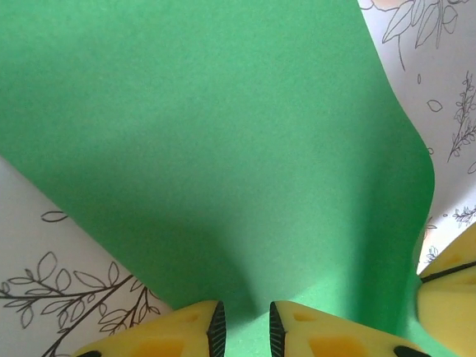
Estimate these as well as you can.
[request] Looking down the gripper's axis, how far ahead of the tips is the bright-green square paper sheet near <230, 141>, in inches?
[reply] 0.5 inches
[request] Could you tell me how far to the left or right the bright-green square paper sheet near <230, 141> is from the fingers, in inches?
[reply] Left by 0.2 inches
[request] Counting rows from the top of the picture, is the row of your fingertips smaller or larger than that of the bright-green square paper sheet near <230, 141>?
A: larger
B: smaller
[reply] A
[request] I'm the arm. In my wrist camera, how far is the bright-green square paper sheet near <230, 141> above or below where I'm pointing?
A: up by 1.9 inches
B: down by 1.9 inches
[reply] A
